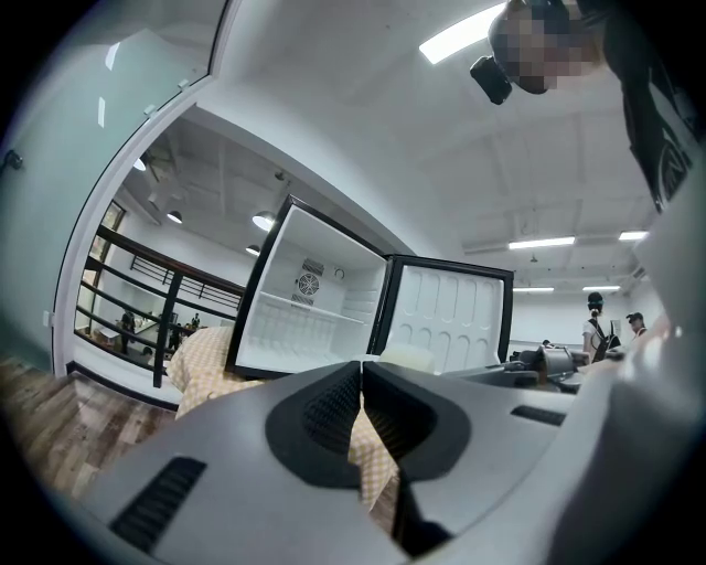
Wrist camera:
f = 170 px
In the comparison between point (214, 386) and point (416, 352), the closer to the camera is point (416, 352).
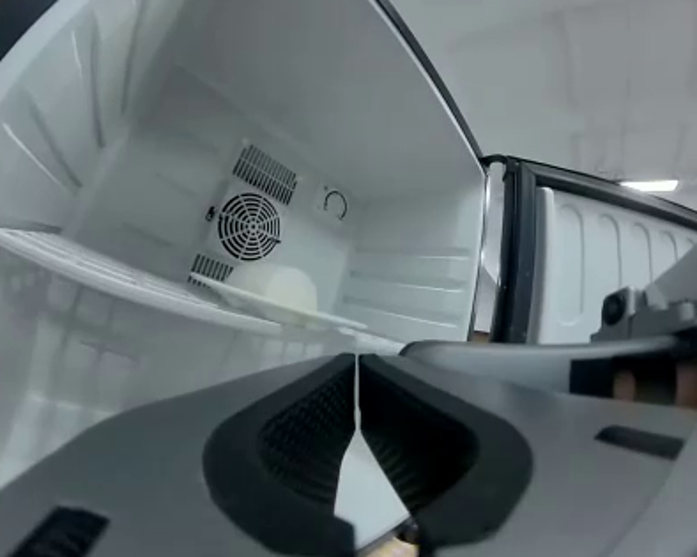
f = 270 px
In the comparison between point (135, 98) and point (457, 290), the closer to the camera is point (135, 98).
